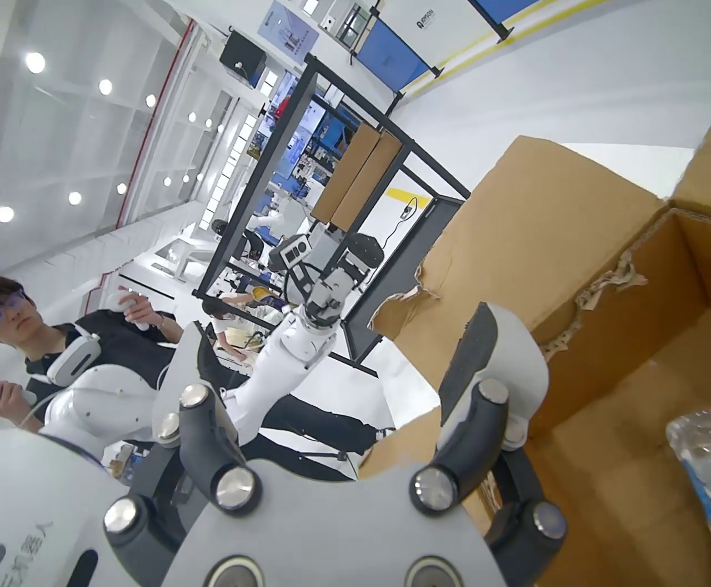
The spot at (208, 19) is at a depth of 2.9 meters.
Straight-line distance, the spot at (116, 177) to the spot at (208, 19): 2.8 meters.
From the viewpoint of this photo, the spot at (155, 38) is 3.5 meters away.
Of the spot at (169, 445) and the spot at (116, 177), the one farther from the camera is the spot at (116, 177).
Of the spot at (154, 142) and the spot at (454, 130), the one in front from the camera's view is the spot at (454, 130).
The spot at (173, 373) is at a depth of 0.1 meters.
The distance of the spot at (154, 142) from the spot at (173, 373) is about 5.6 meters.
